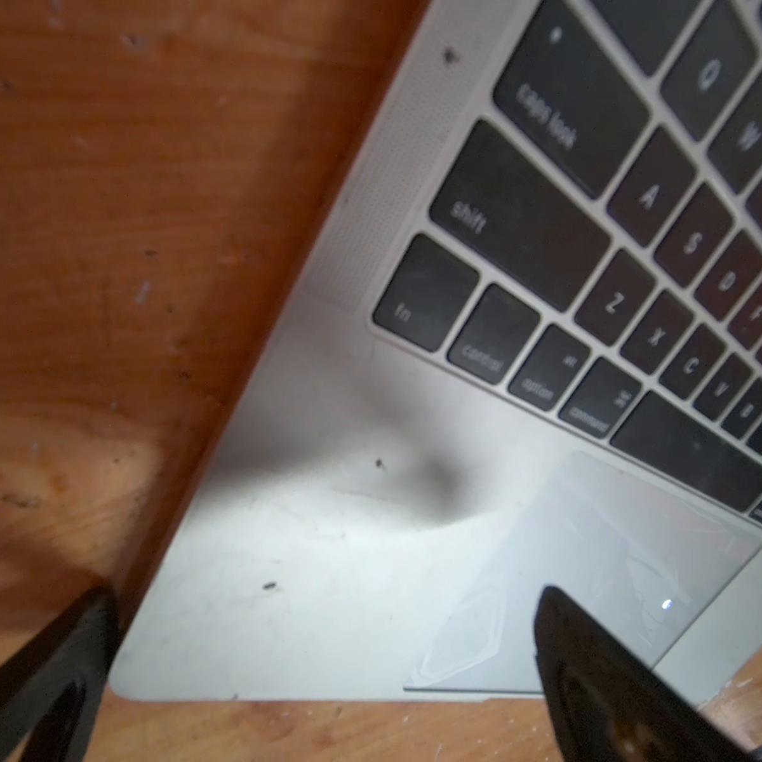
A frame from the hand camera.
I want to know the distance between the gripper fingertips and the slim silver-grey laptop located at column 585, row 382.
around 7.8 centimetres
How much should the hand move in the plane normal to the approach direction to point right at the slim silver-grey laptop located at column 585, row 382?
6.2 centimetres right, then 4.0 centimetres up
